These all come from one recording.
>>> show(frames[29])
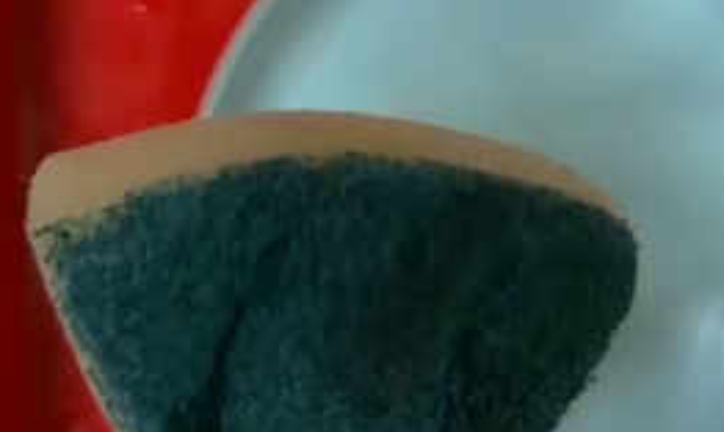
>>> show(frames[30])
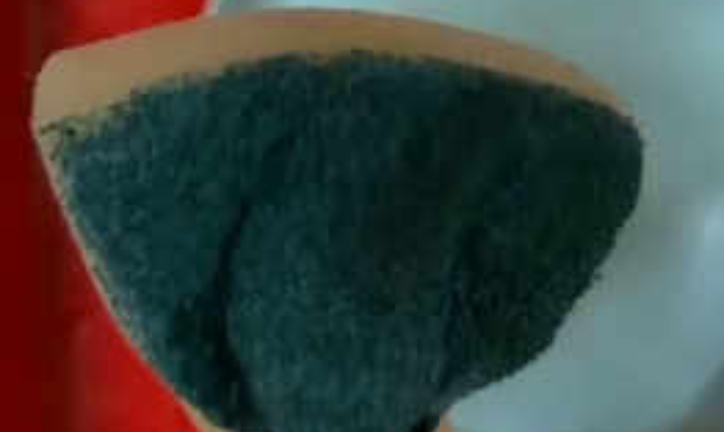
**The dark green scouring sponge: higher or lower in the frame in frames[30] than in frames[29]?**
Higher.

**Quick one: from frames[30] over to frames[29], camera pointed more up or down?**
Up.

